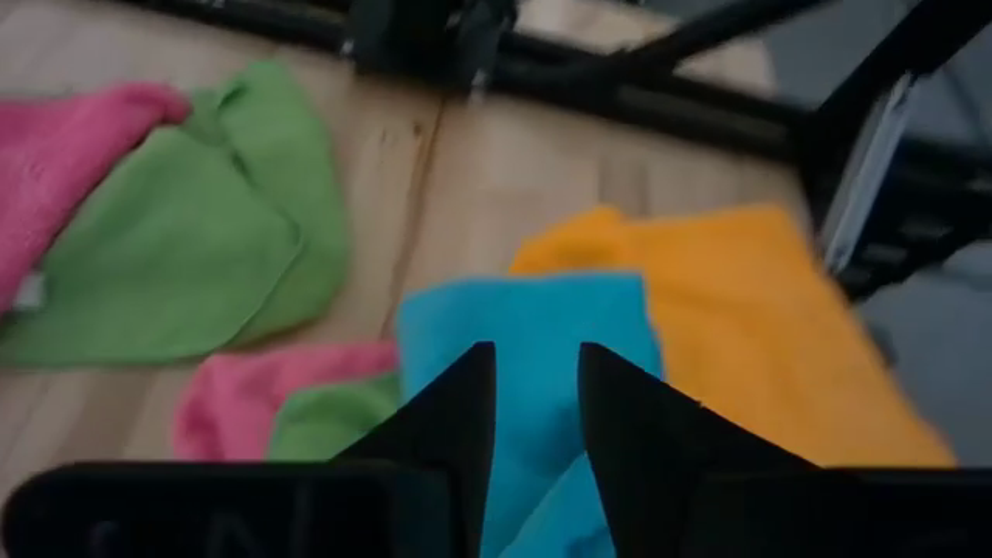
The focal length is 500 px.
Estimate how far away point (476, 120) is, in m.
0.413
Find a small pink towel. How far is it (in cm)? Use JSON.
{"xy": [242, 385], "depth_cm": 23.9}
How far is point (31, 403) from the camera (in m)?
0.252
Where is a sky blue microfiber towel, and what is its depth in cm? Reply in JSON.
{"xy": [538, 315], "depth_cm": 29.5}
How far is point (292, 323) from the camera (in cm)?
28.9
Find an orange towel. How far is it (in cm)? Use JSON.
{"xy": [769, 351], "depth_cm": 35.1}
